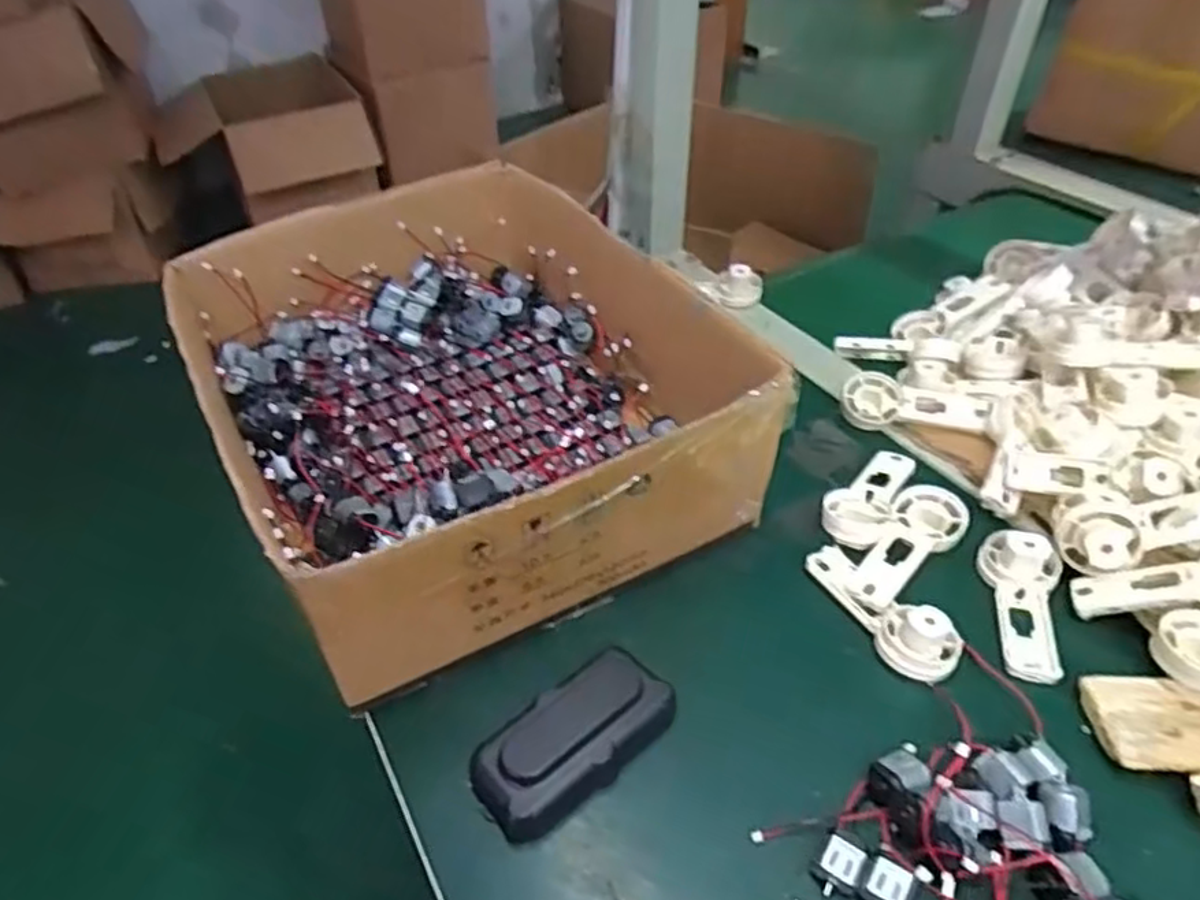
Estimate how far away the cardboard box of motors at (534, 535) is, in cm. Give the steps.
Endpoints: (272, 564), (761, 337)
Actual span ≈ 37.0 cm
Apparent span = √((761 − 272)² + (564 − 337)²) = 539 px
Focal length ≈ 780 px
Distance = focal length × actual span / apparent span = 780 × 37.0 / 539 = 53.5 cm
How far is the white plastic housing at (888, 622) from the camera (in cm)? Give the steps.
Endpoints: (804, 568), (958, 663)
Actual span ≈ 10.1 cm
Apparent span = √((958 − 804)² + (663 − 568)²) = 181 px
Distance = focal length × actual span / apparent span = 780 × 10.1 / 181 = 43.5 cm
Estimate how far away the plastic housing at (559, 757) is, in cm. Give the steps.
Endpoints: (486, 811), (655, 674)
Actual span ≈ 11.1 cm
Apparent span = √((655 − 486)² + (811 − 674)²) = 218 px
Distance = focal length × actual span / apparent span = 780 × 11.1 / 218 = 39.7 cm
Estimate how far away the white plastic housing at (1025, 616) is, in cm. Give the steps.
Endpoints: (1019, 529), (1020, 680)
Actual span ≈ 8.3 cm
Apparent span = √((1020 − 1019)² + (680 − 529)²) = 151 px
Distance = focal length × actual span / apparent span = 780 × 8.3 / 151 = 42.9 cm
